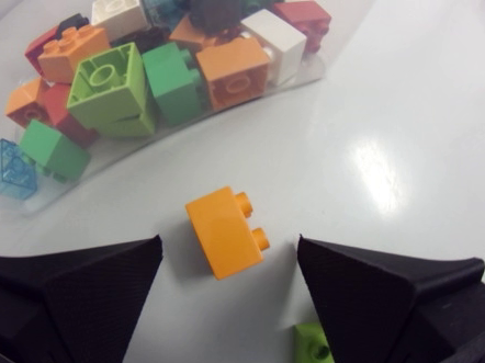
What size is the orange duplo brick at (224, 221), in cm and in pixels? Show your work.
Actual size ~ 3.1 cm
Endpoints: (211, 192), (245, 268)
Size in the image = sqrt((245 - 211)**2 + (268 - 192)**2) = 83 px
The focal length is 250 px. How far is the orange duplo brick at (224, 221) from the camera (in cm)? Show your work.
Depth = focal length * actual size / size in the image = 250 * 3.1 / 83 = 9.3 cm
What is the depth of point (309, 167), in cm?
12.7
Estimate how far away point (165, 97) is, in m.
0.098
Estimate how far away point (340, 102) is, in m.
0.136
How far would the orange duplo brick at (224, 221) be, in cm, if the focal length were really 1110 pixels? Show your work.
Depth = focal length * actual size / size in the image = 1110 * 3.1 / 83 = 41.5 cm
